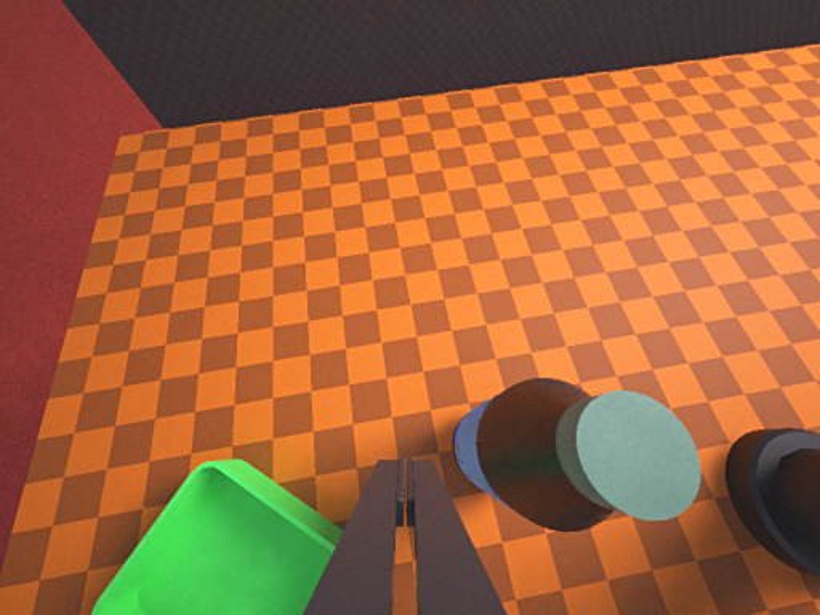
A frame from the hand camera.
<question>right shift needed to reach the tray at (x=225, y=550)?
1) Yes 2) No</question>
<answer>2) No</answer>
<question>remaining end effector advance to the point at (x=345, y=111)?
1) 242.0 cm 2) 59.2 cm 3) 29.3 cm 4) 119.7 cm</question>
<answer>3) 29.3 cm</answer>
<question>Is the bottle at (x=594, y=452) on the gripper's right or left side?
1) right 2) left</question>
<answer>1) right</answer>
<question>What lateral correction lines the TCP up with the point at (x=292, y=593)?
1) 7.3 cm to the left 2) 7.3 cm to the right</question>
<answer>1) 7.3 cm to the left</answer>
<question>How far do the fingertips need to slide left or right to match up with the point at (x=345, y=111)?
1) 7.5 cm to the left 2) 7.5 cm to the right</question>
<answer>1) 7.5 cm to the left</answer>
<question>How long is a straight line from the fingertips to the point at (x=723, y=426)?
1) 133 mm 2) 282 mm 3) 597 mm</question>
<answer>2) 282 mm</answer>
